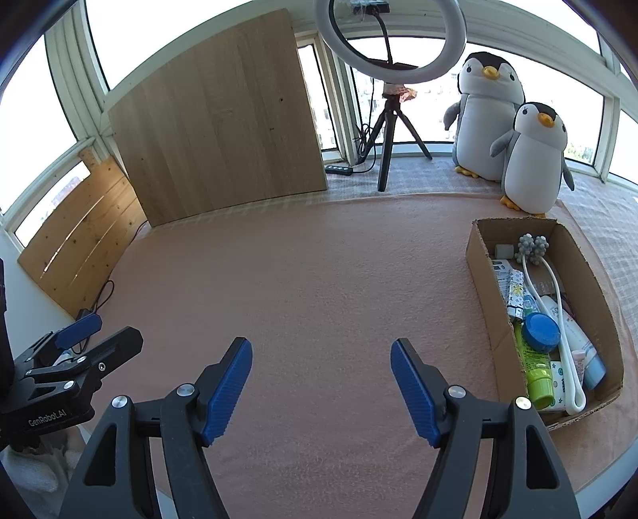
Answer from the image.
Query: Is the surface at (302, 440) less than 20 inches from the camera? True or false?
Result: true
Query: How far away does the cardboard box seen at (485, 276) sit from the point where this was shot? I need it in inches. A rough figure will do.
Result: The cardboard box seen at (485, 276) sits about 9 inches away.
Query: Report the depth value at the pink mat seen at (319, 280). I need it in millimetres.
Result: Somewhere near 346 millimetres.
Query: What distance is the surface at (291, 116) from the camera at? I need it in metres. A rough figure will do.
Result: I'd say 0.40 metres.
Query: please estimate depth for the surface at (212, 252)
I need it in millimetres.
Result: It's 453 millimetres away.
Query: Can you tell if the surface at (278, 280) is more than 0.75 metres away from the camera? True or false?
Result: false
